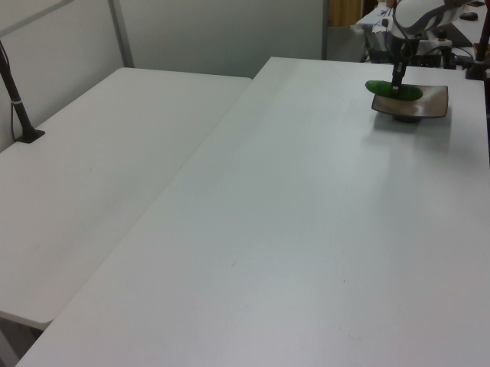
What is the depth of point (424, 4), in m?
1.085
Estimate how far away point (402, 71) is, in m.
1.306
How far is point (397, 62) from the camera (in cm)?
132.1
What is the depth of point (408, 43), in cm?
128.3
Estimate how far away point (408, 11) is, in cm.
111.6
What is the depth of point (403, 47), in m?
1.291
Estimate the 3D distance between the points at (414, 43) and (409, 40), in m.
0.021
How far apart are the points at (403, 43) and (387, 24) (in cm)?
7.2
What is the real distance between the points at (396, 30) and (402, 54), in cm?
7.1
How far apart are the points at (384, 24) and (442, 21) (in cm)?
20.7
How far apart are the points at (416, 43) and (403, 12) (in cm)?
18.9
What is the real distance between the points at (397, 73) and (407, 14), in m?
0.217
